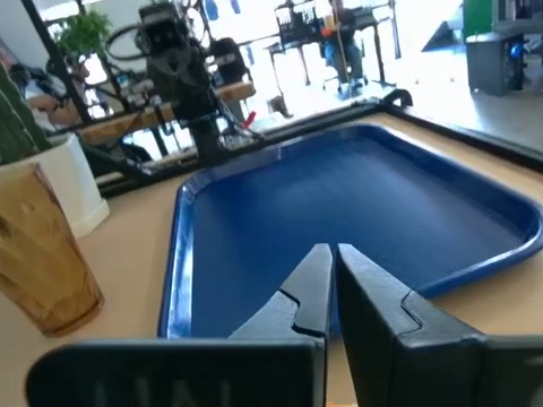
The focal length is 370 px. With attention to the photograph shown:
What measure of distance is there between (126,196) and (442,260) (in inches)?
23.92

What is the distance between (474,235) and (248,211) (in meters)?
0.295

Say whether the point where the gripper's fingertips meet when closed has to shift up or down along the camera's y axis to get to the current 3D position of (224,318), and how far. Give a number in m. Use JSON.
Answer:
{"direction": "down", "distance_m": 0.086}

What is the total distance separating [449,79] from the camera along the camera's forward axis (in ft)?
13.870

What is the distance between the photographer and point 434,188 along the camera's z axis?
436 millimetres

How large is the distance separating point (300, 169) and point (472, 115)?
10.467 ft

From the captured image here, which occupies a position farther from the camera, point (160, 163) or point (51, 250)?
point (160, 163)

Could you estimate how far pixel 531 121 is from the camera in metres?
2.708

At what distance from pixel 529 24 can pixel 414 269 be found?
13.730 feet

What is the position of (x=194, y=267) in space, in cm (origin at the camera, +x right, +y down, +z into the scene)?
(-8.8, 7.3, 43.4)

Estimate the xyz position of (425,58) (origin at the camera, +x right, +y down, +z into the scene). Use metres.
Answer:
(1.977, -1.863, 4.530)

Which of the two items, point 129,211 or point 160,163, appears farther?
point 160,163

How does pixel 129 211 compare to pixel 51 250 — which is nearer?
pixel 51 250

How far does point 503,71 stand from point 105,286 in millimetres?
3972

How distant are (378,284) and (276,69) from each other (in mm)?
3956

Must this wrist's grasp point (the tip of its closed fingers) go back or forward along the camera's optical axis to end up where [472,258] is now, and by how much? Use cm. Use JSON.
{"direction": "forward", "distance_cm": 20.4}

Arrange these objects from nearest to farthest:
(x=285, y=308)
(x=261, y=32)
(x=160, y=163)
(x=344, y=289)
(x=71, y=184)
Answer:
(x=285, y=308) → (x=344, y=289) → (x=71, y=184) → (x=160, y=163) → (x=261, y=32)

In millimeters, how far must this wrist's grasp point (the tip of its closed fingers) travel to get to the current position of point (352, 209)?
349

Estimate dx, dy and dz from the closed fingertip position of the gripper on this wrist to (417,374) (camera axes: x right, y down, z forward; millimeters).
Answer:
(-1, 5, -59)

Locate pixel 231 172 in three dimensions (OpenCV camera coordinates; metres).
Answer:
(-0.071, -0.057, 0.679)

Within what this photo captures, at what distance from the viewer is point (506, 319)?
0.249 meters

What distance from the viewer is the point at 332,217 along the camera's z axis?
0.444 metres

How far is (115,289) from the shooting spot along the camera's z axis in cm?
44.2

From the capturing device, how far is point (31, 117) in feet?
1.876

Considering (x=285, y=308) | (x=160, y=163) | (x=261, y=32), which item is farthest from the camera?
(x=261, y=32)

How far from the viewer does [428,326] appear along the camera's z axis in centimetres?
6.0

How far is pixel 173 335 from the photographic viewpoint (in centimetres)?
31.2
